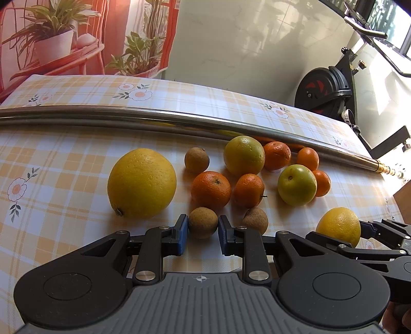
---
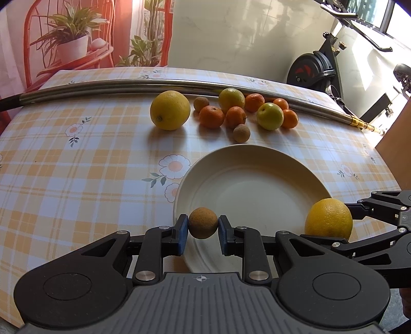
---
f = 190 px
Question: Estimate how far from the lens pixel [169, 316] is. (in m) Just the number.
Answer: 0.042

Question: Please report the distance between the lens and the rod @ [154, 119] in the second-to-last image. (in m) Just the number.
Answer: 0.219

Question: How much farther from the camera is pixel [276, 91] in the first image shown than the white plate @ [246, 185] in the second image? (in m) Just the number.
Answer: 1.110

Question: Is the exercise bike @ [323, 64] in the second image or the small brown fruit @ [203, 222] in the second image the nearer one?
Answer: small brown fruit

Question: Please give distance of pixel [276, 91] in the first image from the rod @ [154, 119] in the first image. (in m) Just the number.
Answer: 1.418

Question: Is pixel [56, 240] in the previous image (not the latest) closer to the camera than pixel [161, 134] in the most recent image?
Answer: yes

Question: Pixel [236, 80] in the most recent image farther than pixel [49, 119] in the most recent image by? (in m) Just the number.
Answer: 0.184

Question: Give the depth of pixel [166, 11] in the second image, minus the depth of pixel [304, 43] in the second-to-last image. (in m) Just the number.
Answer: -0.221

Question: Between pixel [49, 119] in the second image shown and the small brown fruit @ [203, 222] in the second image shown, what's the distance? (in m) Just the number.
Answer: 0.326

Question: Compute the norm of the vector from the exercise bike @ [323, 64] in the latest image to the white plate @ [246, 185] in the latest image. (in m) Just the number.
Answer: 1.211

